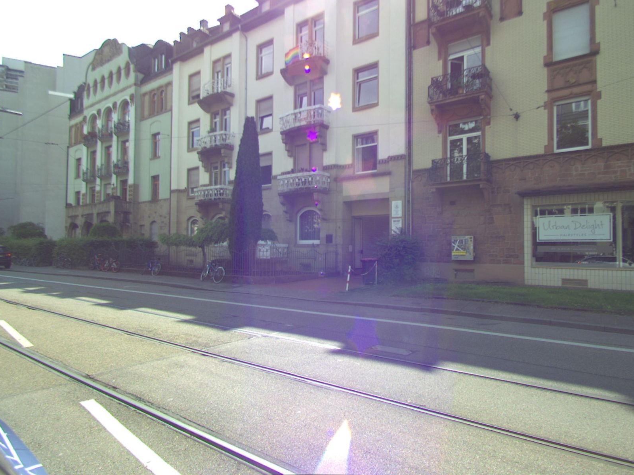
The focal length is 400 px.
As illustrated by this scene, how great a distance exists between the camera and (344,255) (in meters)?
20.8

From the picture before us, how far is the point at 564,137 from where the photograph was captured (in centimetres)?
1992

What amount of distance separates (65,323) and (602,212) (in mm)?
19894

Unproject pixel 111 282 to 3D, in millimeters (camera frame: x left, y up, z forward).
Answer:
(9709, -2093, 18696)

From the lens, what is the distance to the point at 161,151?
31852 mm

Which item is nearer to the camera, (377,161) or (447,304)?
(447,304)

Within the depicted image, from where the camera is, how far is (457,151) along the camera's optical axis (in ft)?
75.6

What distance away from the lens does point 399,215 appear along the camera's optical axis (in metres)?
18.9

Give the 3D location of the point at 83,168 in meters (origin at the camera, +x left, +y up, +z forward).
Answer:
(23.45, 6.76, 39.53)

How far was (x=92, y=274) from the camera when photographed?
23239mm

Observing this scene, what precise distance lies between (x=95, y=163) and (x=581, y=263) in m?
40.3

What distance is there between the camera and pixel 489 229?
16.6m

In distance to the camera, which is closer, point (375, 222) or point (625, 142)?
point (625, 142)

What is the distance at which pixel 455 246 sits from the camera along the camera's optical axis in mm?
17099

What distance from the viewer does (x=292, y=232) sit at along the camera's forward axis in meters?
22.8

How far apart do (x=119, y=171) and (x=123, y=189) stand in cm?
175

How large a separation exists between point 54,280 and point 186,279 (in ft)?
21.8

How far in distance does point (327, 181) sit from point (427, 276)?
7.24m

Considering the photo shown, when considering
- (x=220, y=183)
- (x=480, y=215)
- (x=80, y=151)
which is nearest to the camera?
(x=480, y=215)

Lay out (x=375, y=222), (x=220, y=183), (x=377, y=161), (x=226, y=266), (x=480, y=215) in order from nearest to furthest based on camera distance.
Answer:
1. (x=480, y=215)
2. (x=377, y=161)
3. (x=226, y=266)
4. (x=375, y=222)
5. (x=220, y=183)

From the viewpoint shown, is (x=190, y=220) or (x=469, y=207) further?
(x=190, y=220)

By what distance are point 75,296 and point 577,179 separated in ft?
59.2

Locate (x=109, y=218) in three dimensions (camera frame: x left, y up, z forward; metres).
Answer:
(17.19, 1.55, 32.67)
